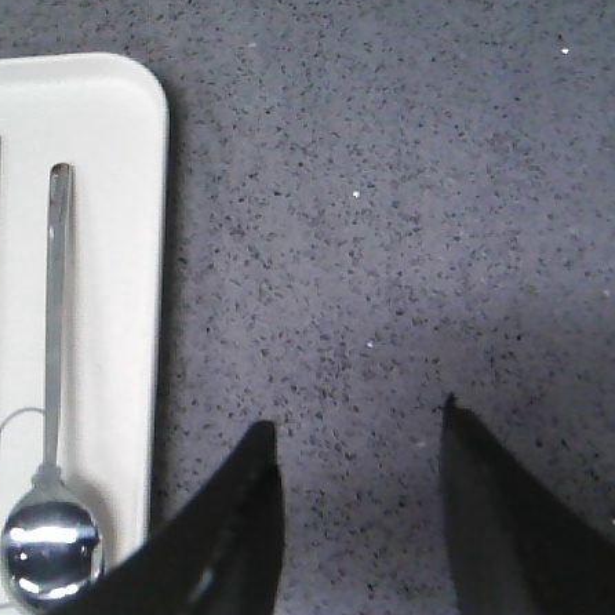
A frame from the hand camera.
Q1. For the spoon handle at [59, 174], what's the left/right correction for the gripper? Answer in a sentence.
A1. The lateral shift required before the jaws line up with the spoon handle at [59, 174] is 13.1 cm left.

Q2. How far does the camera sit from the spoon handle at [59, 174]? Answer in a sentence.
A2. The spoon handle at [59, 174] sits 29.9 cm from the camera.

